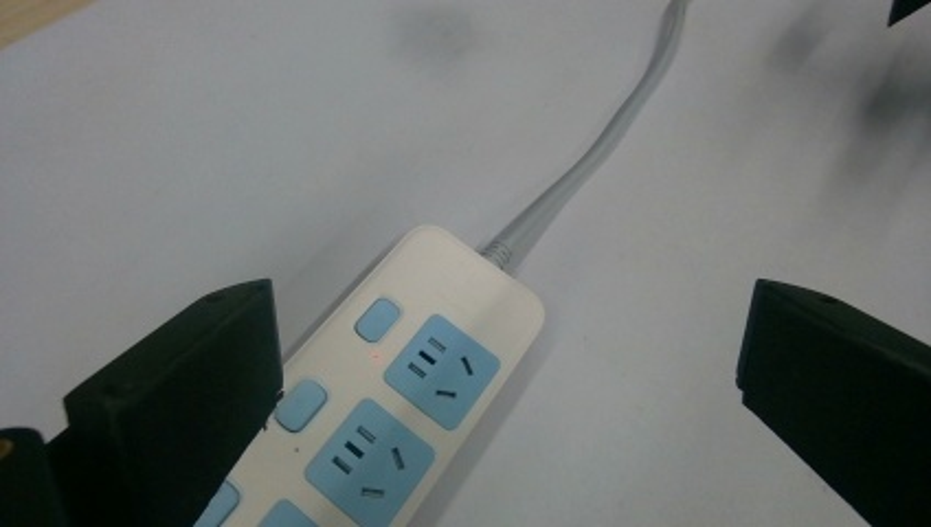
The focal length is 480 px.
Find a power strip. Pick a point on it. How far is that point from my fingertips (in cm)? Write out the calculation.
Where the fingertips would meet: at (506, 295), depth ≈ 11.4 cm
Power strip: at (402, 367), depth ≈ 18.4 cm
Ahead = object depth - fingertip depth = 18.4 - 11.4 = 7.0 cm
Right of the fingertips ≈ -3.4 cm
Down from the fingertips ≈ 3.3 cm
Total distance = √(ahead² + right² + down²) = √(7.0² + (-3.4)² + 3.3²) = 8.5 cm
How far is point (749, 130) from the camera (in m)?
0.299
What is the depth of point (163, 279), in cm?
21.6
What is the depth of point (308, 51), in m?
0.282
